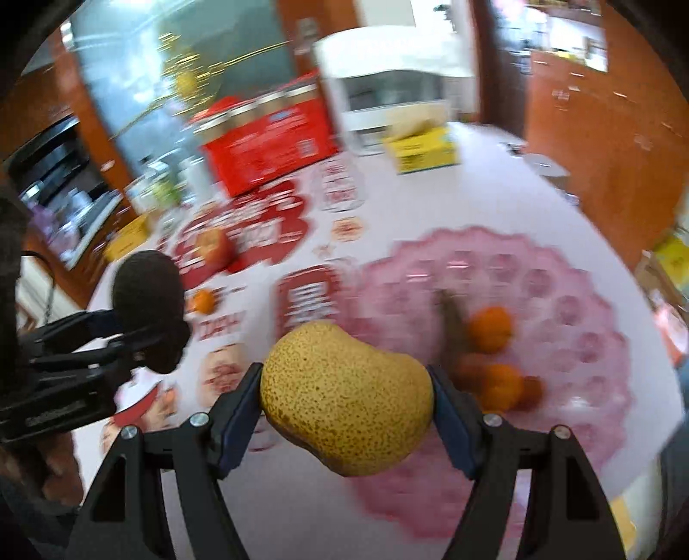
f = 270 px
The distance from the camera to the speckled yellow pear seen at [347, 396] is 8.4 centimeters.
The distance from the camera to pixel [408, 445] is 8.4 centimeters.
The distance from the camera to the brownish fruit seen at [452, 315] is 22.3 centimeters.
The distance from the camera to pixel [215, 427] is 7.0 centimeters.
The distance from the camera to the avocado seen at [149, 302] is 11.7 centimeters.
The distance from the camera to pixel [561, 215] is 31.3 centimeters.
